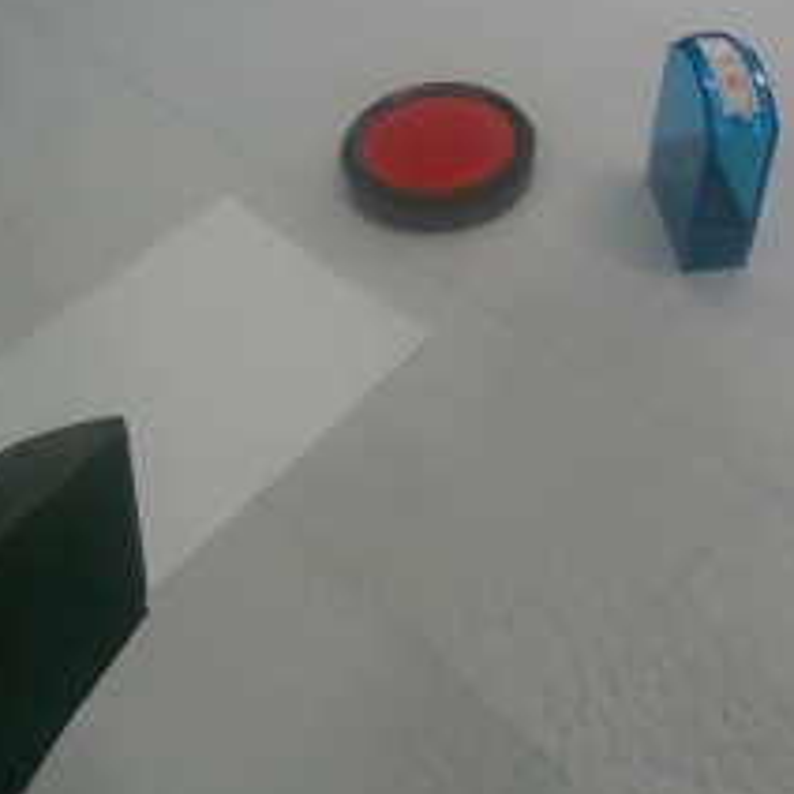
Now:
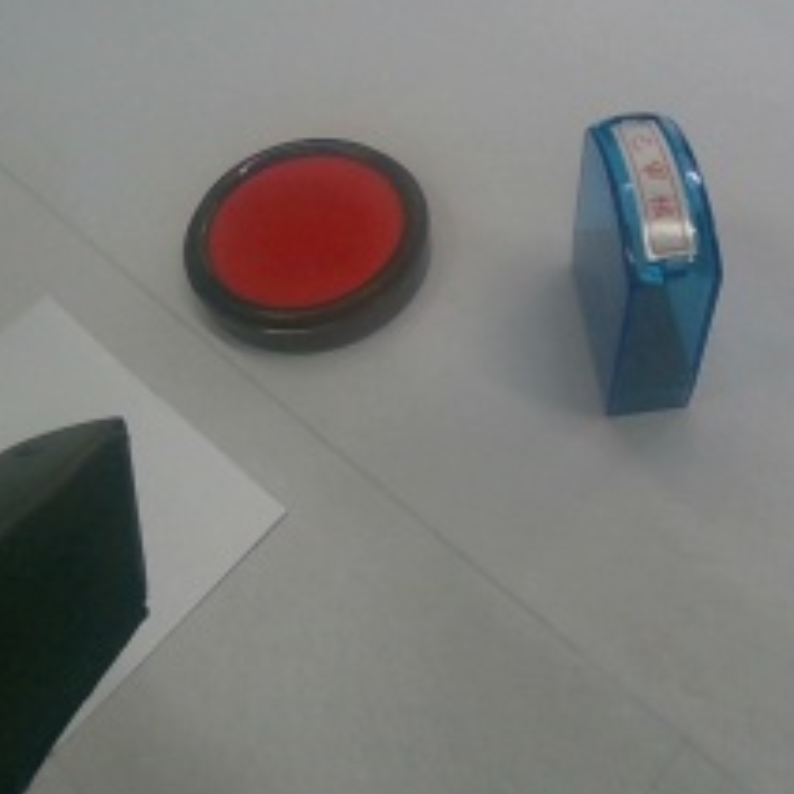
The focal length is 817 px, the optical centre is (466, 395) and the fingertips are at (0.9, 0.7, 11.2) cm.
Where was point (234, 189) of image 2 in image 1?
[381, 112]
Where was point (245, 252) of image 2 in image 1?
[390, 154]
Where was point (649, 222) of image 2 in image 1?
[725, 90]
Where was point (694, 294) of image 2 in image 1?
[757, 146]
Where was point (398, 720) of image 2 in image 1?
[533, 468]
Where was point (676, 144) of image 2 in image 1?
[744, 53]
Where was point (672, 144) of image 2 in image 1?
[741, 52]
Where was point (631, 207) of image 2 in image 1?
[712, 90]
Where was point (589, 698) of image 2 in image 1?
[681, 453]
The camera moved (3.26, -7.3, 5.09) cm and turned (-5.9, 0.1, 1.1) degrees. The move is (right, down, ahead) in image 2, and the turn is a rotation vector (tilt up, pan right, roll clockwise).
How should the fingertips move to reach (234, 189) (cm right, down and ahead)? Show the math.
In image 1: (381, 112)
Lens distortion: small
With the camera's turn undone = (381, 112) rotated by (5.9, -0.1, -1.1) degrees = (369, 16)
Parallax in y = 16 − 189 = -173 px
Pixels from centre = 16 − 395 = -379 px
Depth = (focal length × move down − pixels from centre × move ahead) ÷ parallax = (817 × (-7.3) − (-379) × 5.09) ÷ (-173) = (-5964.1 − (-1929.11)) ÷ (-173) = -4034.99 ÷ (-173) = 23.3 cm
Right of the camera = (x − centre x) × depth ÷ focal length = (234 − 466) × 23.3 ÷ 817 = -6.6 cm
Down from the camera = (y − centre y) × depth ÷ focal length = (189 − 395) × 23.3 ÷ 817 = -5.9 cm
Offset = (right, down, depth) − fingertips = (-6.6, -5.9, 23.3) − (0.9, 0.7, 11.2) = (-7.5, -6.6, 12.1) cm
If I closed now, would that point be between the fingertips? no
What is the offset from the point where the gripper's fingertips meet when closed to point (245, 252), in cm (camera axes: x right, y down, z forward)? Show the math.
In image 1: (390, 154)
Lens distortion: small
With the camera's turn undone = (390, 154) rotated by (5.9, -0.1, -1.1) degrees = (380, 61)
Parallax in y = 61 − 252 = -191 px
Pixels from centre = 61 − 395 = -334 px
Depth = (focal length × move down − pixels from centre × move ahead) ÷ parallax = (817 × (-7.3) − (-334) × 5.09) ÷ (-191) = (-5964.1 − (-1700.06)) ÷ (-191) = -4264.04 ÷ (-191) = 22.3 cm
Right of the camera = (x − centre x) × depth ÷ focal length = (245 − 466) × 22.3 ÷ 817 = -6.0 cm
Down from the camera = (y − centre y) × depth ÷ focal length = (252 − 395) × 22.3 ÷ 817 = -3.9 cm
Offset = (right, down, depth) − fingertips = (-6.0, -3.9, 22.3) − (0.9, 0.7, 11.2) = (-6.9, -4.6, 11.1) cm
If I closed now, would that point be between the fingertips? no
